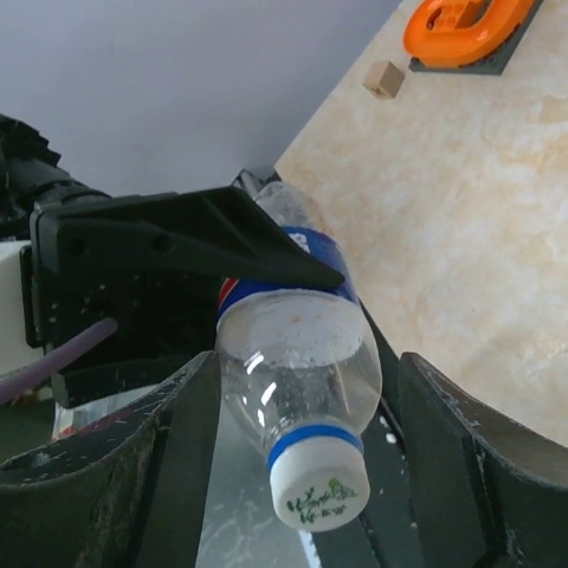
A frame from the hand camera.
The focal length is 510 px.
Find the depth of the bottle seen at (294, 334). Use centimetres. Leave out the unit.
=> 20.3
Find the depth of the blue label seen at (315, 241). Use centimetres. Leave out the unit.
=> 25.7
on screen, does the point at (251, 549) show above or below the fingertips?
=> below
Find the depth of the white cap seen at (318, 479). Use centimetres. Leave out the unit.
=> 15.3
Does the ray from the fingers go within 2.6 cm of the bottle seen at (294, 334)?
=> no
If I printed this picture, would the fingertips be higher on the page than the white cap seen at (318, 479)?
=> yes
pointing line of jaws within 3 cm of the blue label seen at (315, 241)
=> no
